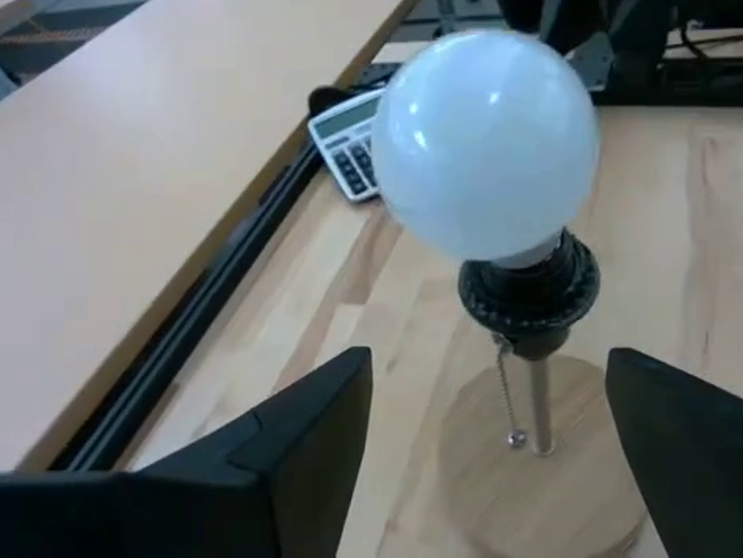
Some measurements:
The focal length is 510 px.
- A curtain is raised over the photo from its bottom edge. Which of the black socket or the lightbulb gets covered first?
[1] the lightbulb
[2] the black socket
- 2
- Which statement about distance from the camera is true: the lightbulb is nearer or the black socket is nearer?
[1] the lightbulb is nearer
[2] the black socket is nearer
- 1
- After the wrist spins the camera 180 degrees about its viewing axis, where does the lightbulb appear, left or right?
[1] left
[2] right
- 1
